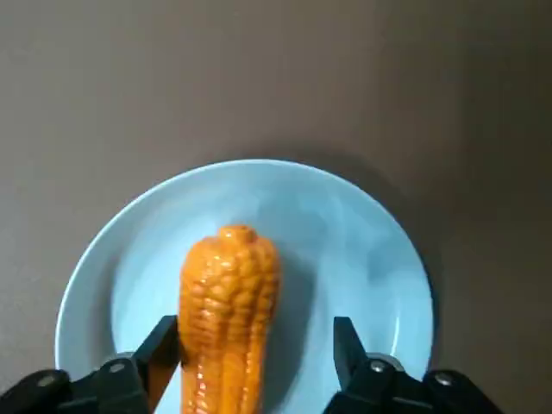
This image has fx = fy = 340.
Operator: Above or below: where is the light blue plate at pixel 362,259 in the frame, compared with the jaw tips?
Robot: above
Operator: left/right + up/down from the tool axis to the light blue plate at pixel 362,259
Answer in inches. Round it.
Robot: right 2 / up 1
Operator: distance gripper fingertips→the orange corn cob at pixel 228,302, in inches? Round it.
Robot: 1
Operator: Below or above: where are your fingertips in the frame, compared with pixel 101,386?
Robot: above
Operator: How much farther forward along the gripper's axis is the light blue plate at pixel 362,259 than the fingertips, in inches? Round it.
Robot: 1
